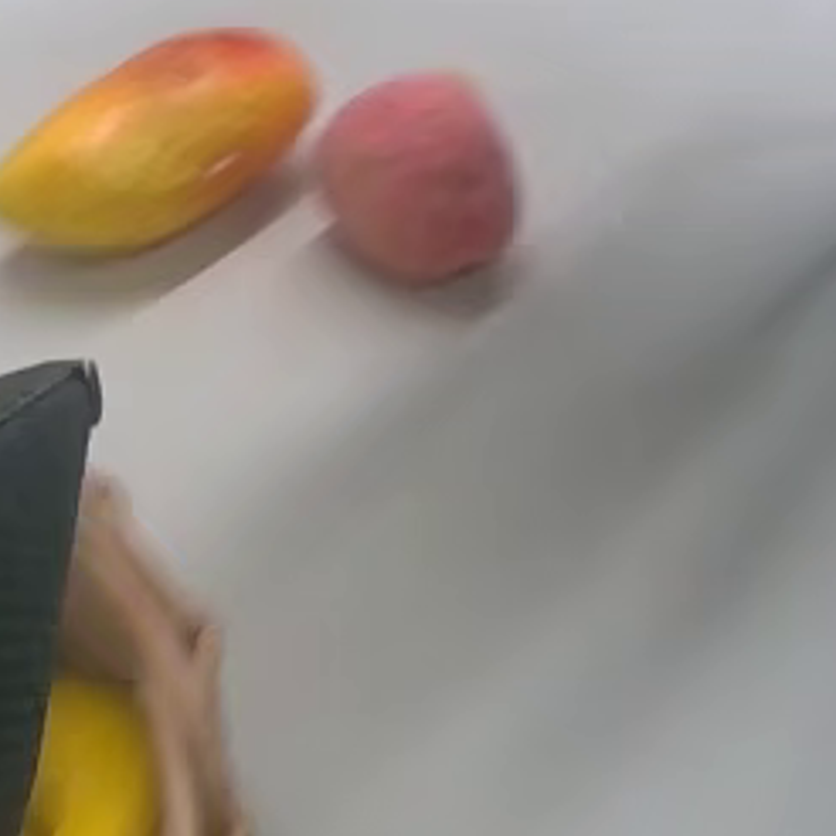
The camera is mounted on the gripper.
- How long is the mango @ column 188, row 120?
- My estimate is 10 cm.
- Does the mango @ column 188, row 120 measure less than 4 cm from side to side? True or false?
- false
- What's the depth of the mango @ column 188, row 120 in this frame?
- The camera is 40 cm from the mango @ column 188, row 120.
